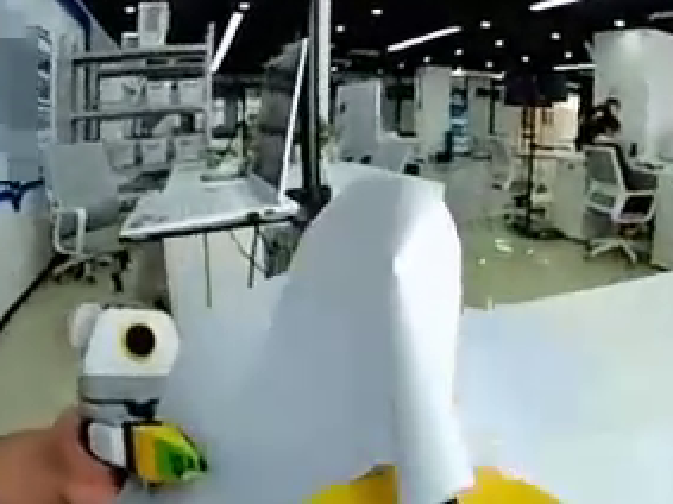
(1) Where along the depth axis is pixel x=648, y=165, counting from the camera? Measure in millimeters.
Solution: 3112
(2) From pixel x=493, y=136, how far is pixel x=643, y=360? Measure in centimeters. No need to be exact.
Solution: 452
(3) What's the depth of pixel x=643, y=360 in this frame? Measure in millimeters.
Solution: 491
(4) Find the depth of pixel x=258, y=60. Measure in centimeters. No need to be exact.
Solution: 492
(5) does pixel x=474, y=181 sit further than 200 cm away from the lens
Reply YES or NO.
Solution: YES
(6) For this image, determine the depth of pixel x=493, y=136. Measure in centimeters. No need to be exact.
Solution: 467
